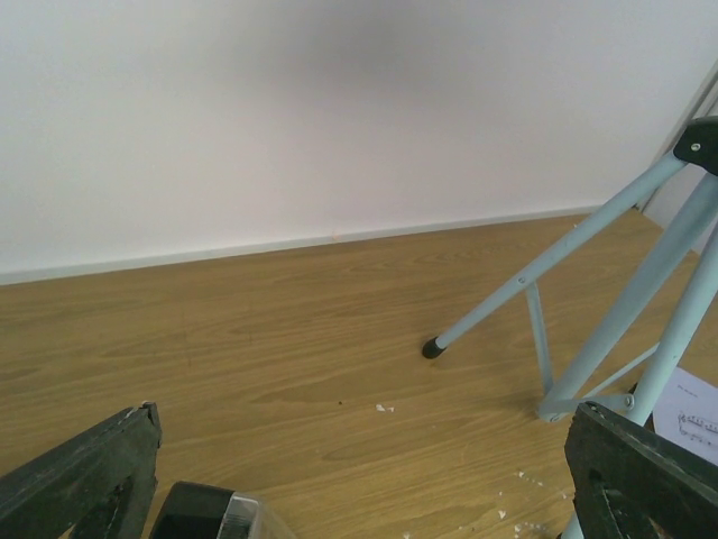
What is the separation between the fingertips and the small black metronome at <202, 511>? Report lengths in centimetres.
Roughly 10.1 centimetres.
